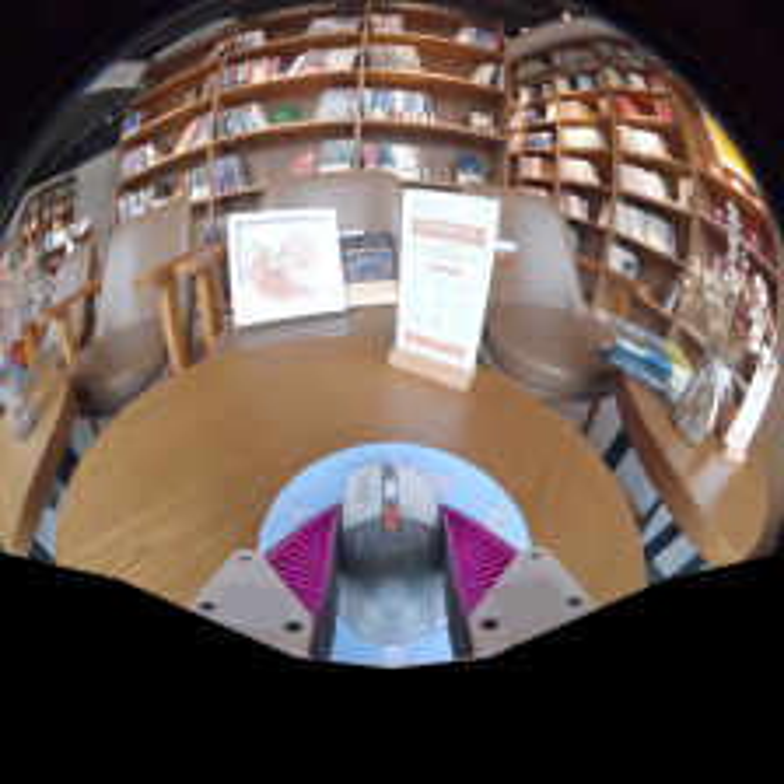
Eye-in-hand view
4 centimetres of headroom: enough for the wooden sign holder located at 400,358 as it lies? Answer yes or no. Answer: Yes
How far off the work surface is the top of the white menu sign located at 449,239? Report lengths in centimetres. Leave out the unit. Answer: 20.6
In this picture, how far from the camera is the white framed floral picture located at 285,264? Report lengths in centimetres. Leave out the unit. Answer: 67.7
